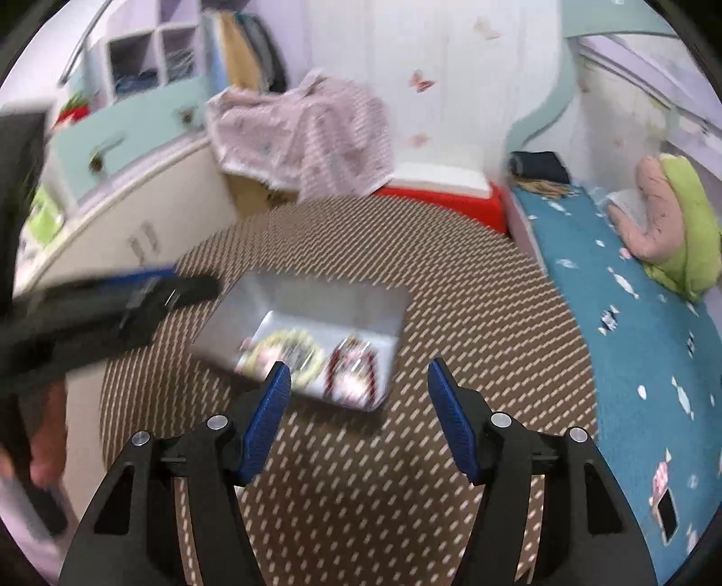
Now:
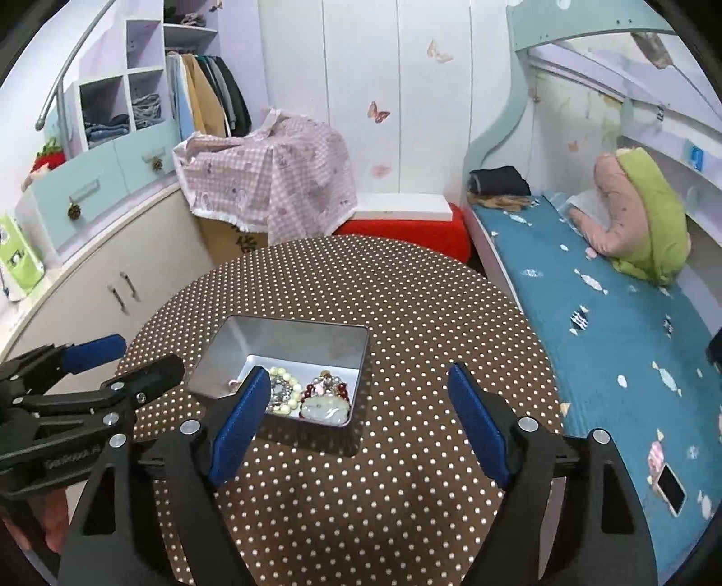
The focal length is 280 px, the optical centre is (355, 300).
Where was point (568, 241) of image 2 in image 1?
[605, 238]
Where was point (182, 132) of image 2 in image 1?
[215, 87]
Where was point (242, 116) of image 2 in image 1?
[279, 73]
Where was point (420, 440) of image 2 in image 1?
hidden
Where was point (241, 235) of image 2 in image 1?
[271, 192]
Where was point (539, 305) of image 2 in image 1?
[571, 298]
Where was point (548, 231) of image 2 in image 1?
[586, 223]
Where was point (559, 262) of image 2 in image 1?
[594, 257]
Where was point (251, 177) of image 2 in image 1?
[285, 134]
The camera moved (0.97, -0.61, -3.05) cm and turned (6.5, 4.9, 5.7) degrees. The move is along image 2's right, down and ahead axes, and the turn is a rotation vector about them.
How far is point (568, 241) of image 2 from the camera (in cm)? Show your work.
Same point in image 1: (605, 238)
Lens distortion: too large to triangulate
Depth by eye ~ 101.7 cm
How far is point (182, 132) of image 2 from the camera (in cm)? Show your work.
Same point in image 1: (215, 87)
Lens distortion: too large to triangulate
Depth by eye ~ 90.3 cm
